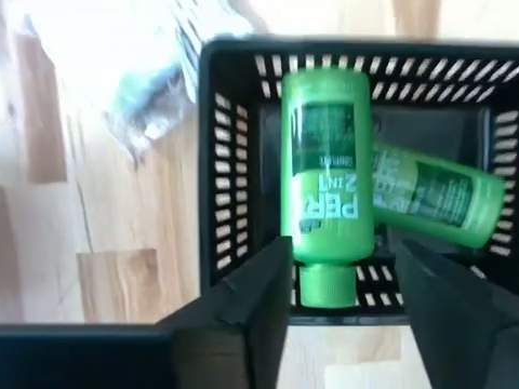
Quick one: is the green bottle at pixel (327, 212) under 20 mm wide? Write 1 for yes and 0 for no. 0
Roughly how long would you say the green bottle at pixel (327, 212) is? About 97 mm.
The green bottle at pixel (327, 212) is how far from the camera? About 141 mm.
